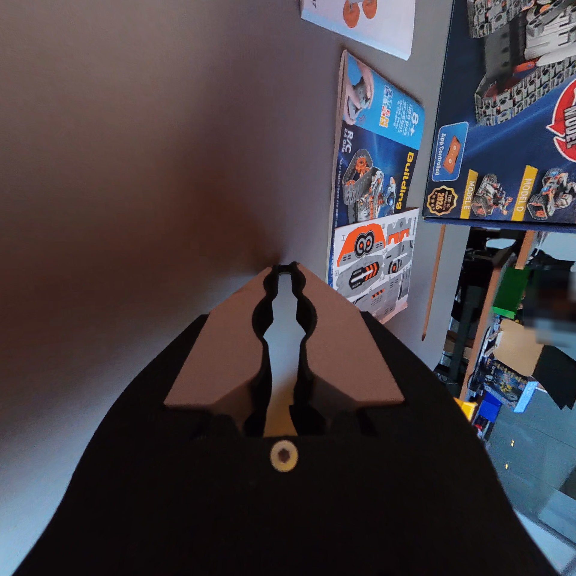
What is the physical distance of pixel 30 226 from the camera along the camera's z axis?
79 millimetres

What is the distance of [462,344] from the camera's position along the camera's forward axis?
1.634 metres

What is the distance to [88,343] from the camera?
0.098 m

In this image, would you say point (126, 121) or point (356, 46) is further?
point (356, 46)

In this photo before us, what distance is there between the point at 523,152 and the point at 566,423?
5.205 metres

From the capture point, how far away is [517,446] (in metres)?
3.934

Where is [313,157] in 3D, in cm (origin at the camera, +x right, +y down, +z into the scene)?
(1.6, -8.4, 15.5)

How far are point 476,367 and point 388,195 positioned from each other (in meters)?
1.987

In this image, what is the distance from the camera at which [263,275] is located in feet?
0.397

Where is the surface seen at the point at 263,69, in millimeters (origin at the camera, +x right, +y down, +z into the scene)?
(-12, -107, 119)

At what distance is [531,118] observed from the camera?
20.5 cm

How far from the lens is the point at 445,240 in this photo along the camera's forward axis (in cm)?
38.5

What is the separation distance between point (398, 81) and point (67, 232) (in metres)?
0.249

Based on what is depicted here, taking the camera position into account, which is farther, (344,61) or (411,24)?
(411,24)

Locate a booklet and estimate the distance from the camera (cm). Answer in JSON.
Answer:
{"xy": [374, 174], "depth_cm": 20.0}

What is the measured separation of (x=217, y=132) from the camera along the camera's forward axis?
112mm

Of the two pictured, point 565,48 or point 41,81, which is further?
point 565,48

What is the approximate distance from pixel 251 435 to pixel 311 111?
0.725 feet

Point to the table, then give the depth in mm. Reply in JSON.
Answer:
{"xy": [140, 156], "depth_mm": 94}
